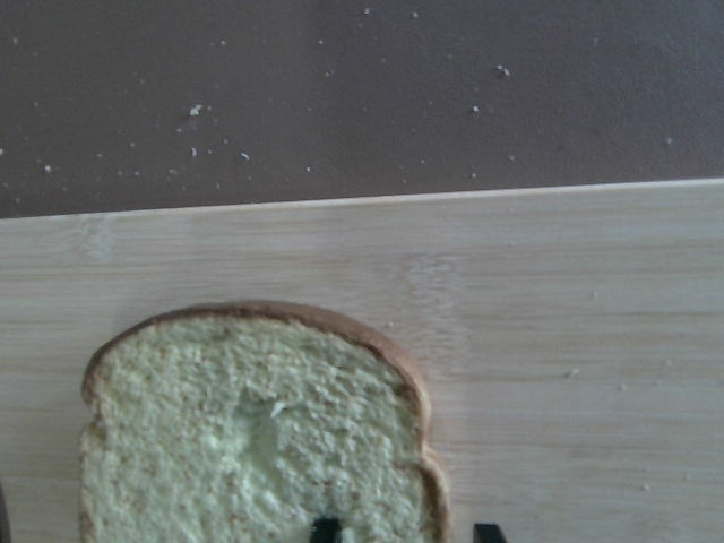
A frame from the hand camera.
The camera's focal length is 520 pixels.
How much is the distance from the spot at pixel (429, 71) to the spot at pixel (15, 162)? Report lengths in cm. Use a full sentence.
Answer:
Going straight from the spot at pixel (429, 71) to the spot at pixel (15, 162) covers 15.5 cm.
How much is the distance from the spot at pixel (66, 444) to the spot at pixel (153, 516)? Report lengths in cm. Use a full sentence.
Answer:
Going straight from the spot at pixel (66, 444) to the spot at pixel (153, 516) covers 4.9 cm.
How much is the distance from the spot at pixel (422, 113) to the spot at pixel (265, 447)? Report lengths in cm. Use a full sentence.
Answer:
Going straight from the spot at pixel (422, 113) to the spot at pixel (265, 447) covers 11.2 cm.
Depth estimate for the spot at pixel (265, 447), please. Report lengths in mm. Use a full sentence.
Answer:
The camera sees the spot at pixel (265, 447) at a depth of 150 mm.
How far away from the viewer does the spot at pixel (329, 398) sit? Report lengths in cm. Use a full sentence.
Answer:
The spot at pixel (329, 398) sits 14.4 cm from the camera.
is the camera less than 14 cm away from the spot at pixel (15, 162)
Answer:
Nope
